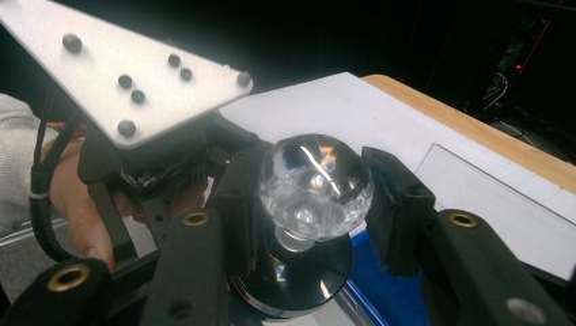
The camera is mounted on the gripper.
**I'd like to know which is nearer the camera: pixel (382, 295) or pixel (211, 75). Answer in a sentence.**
In this photo, of pixel (382, 295) and pixel (211, 75), the one closer to the camera is pixel (211, 75).

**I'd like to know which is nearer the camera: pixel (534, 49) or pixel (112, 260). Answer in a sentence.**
In this photo, of pixel (534, 49) and pixel (112, 260), the one closer to the camera is pixel (112, 260).

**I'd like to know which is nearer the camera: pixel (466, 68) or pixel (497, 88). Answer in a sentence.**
In this photo, of pixel (466, 68) and pixel (497, 88), the one closer to the camera is pixel (466, 68).

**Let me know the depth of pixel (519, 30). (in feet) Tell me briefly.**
The z-distance from the camera to pixel (519, 30) is 4.9 feet.

